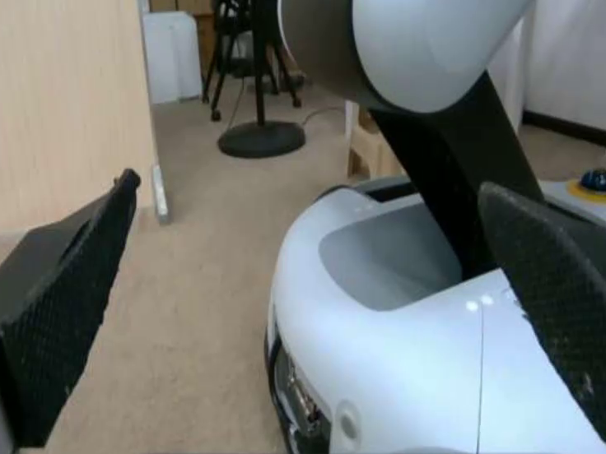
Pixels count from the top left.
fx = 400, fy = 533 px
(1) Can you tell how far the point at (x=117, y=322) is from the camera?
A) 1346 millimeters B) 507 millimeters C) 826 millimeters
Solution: C
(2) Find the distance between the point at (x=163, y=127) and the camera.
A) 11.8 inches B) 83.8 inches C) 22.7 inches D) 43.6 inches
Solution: B
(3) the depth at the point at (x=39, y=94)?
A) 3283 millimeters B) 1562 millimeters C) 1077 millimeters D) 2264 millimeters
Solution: C
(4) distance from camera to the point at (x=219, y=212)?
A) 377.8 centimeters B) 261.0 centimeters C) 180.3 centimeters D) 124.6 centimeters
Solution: D
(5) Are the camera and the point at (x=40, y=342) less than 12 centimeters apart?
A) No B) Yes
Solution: B
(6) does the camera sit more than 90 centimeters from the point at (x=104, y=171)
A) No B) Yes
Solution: B
